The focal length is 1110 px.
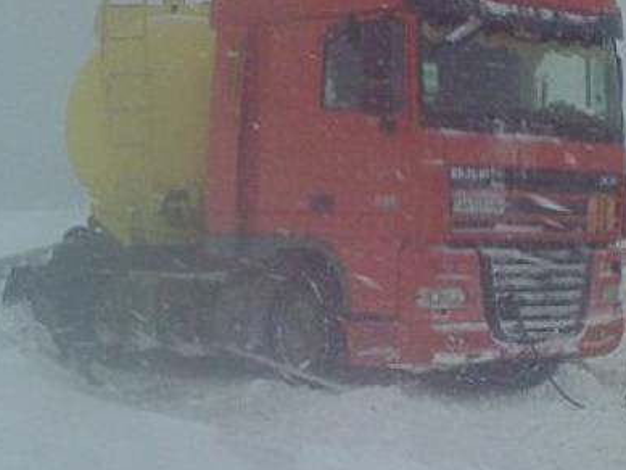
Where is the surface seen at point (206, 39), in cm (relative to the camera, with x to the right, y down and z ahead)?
(-105, -193, 1098)

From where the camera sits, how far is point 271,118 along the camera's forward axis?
8.89 meters

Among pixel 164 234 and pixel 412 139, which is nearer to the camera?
pixel 412 139

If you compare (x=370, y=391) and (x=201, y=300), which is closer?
(x=370, y=391)

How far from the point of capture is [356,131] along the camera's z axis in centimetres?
805

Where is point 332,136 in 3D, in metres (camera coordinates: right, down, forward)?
(0.14, -0.74, 8.26)

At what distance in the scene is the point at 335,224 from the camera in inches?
325

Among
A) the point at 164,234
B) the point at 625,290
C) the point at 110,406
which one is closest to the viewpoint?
the point at 110,406

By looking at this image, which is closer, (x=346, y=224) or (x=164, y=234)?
(x=346, y=224)

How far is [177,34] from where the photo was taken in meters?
11.0

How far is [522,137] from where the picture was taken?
7976 mm

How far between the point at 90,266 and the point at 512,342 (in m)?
4.94

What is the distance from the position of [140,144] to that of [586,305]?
481cm

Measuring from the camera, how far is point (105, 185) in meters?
11.4

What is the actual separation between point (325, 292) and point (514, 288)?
149 centimetres

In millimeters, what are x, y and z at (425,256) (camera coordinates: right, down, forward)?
(776, 150, 7670)

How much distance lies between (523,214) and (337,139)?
148 cm

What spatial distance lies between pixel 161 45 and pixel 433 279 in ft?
14.9

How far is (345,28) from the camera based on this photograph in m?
8.17

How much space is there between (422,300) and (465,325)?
15.1 inches

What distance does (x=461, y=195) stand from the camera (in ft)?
25.2

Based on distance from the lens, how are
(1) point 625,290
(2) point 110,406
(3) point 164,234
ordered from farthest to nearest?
(3) point 164,234
(1) point 625,290
(2) point 110,406

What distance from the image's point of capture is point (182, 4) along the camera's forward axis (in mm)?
11508
